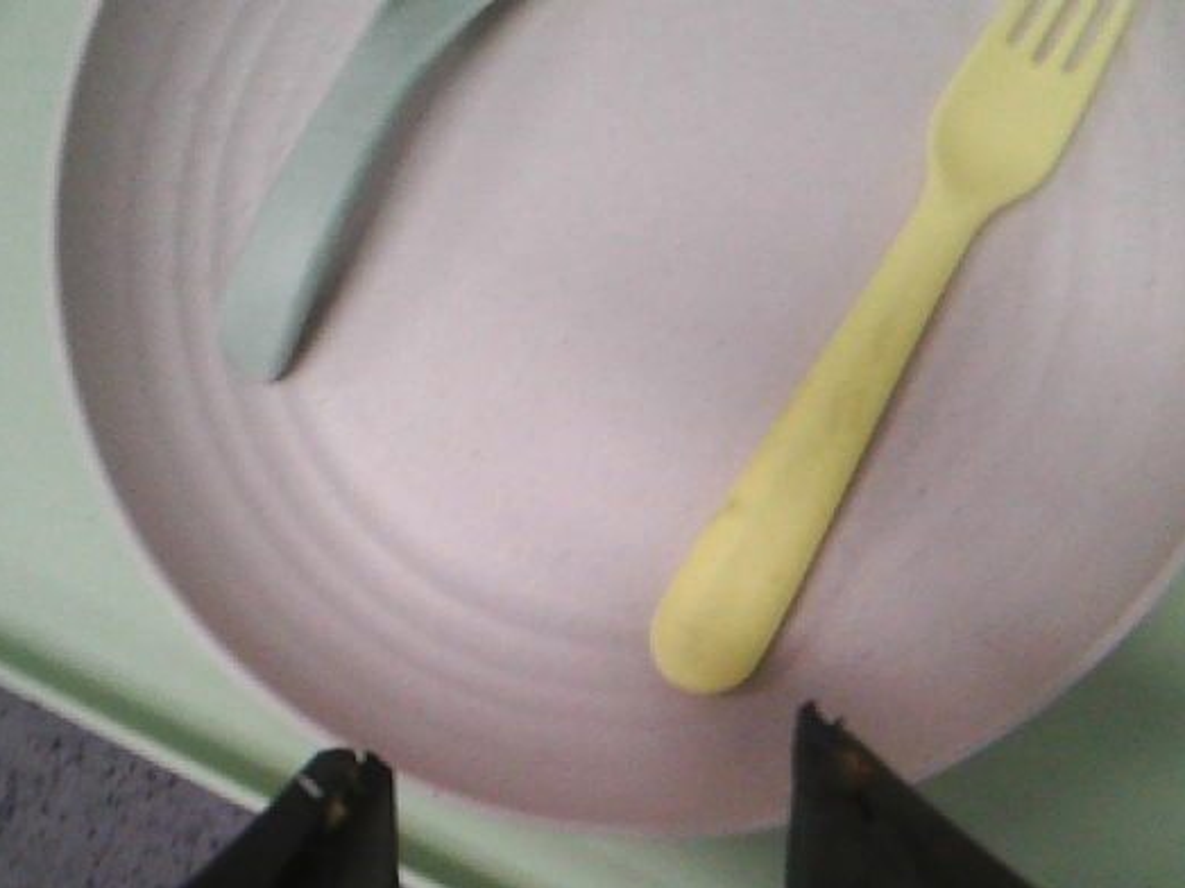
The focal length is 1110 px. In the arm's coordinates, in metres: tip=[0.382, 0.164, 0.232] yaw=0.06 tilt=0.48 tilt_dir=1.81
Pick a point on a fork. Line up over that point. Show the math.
Fork: pixel (1007, 118)
Spot straight below the gripper: (635, 742)
Offset right in the picture ≈ 0.076 m
Offset up in the picture ≈ 0.121 m
Picture right, in the arm's axes = (cos(yaw), sin(yaw)) = (cos(0.06), sin(0.06)) = (0.998, 0.060)
Picture up, in the arm's axes = (-sin(yaw), cos(yaw)) = (-0.060, 0.998)
Move = offset right × picture right + offset up × picture up = 0.076 × (0.998, 0.060) + 0.121 × (-0.060, 0.998) = (0.069, 0.125) m
New position = tip + move = (0.382, 0.164) + (0.069, 0.125) = (0.451, 0.289) m
Length of the move = √(0.069² + 0.125²) = 0.143 m
Lined up to begin with (within 0.02 m)? 0.143 ≥ 0.02, so no
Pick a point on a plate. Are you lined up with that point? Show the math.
Plate: pixel (427, 533)
Spot straight below the gripper: (635, 742)
Offset right in the picture ≈ -0.043 m
Offset up in the picture ≈ 0.042 m
Picture right, in the arm's axes = (cos(yaw), sin(yaw)) = (cos(0.06), sin(0.06)) = (0.998, 0.060)
Picture up, in the arm's axes = (-sin(yaw), cos(yaw)) = (-0.060, 0.998)
Move = offset right × picture right + offset up × picture up = -0.043 × (0.998, 0.060) + 0.042 × (-0.060, 0.998) = (-0.045, 0.039) m
New position = tip + move = (0.382, 0.164) + (-0.045, 0.039) = (0.337, 0.203) m
Length of the move = √((-0.045)² + 0.039²) = 0.060 m
Lined up (within 0.02 m)? 0.060 ≥ 0.02, so no
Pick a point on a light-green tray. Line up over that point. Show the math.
Light-green tray: pixel (1143, 803)
Spot straight below the gripper: (635, 742)
Offset right in the picture ≈ 0.097 m
Offset up in the picture ≈ -0.015 m
Picture right, in the arm's axes = (cos(yaw), sin(yaw)) = (cos(0.06), sin(0.06)) = (0.998, 0.060)
Picture up, in the arm's axes = (-sin(yaw), cos(yaw)) = (-0.060, 0.998)
Move = offset right × picture right + offset up × picture up = 0.097 × (0.998, 0.060) + (-0.015) × (-0.060, 0.998) = (0.098, -0.009) m
New position = tip + move = (0.382, 0.164) + (0.098, -0.009) = (0.480, 0.155) m
Length of the move = √(0.098² + (-0.009)²) = 0.098 m
Lined up to begin with (within 0.02 m)? 0.098 ≥ 0.02, so no
